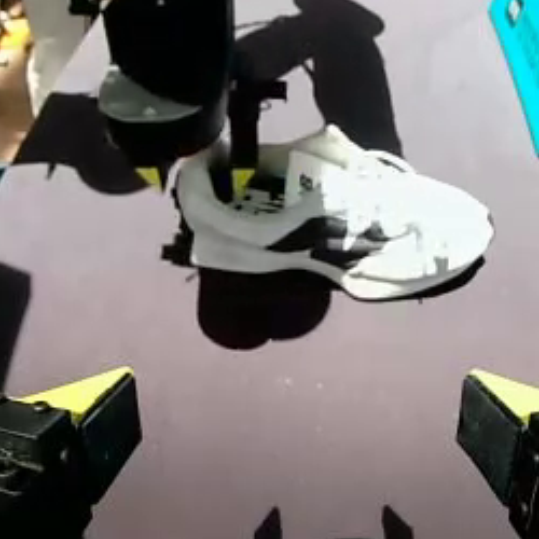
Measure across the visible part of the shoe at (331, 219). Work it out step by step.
Physical span ≈ 12.2 cm
Endpoints: (321, 275), (348, 138)
Apparent span = √((348 - 321)² + (275 - 138)²) = 140 px
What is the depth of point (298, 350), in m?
0.379
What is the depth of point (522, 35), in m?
0.585
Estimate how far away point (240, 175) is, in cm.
34.4
